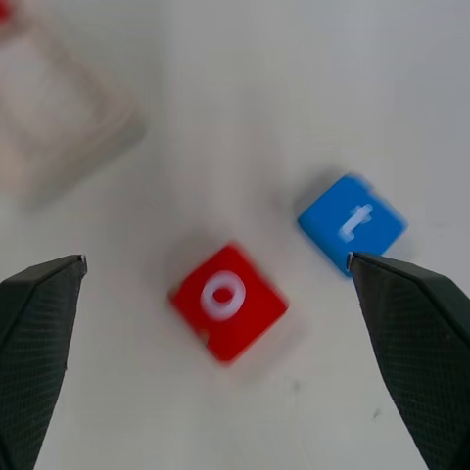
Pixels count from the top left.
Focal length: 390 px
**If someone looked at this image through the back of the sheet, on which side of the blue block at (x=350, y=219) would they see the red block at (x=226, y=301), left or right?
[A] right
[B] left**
[A] right

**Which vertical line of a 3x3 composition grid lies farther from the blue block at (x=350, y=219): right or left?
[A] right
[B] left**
[B] left

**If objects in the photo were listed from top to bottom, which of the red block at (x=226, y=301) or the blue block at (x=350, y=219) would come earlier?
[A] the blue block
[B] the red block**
[A] the blue block

